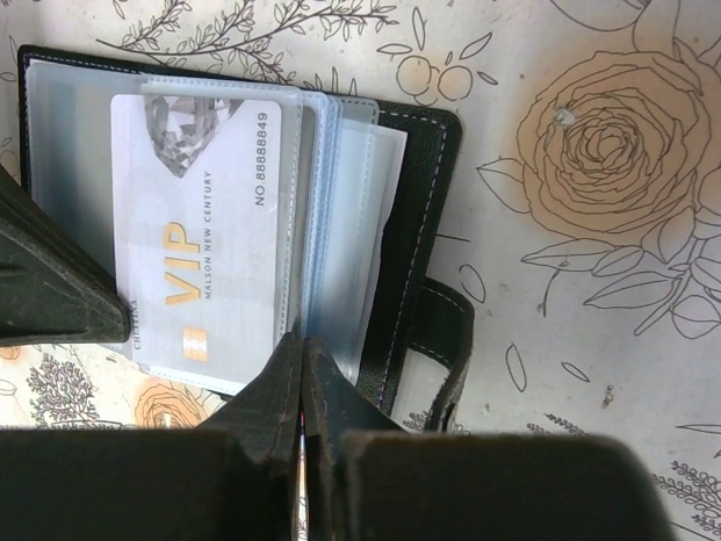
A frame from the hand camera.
Should a centred tool travel towards or away from the right side of the frame to grab the white credit card at pixel [194, 144]?
=> away from
If x were measured leftward from the right edge, which of the white credit card at pixel [194, 144] and the image centre would have the higher x, the object or the centre?
=> the object
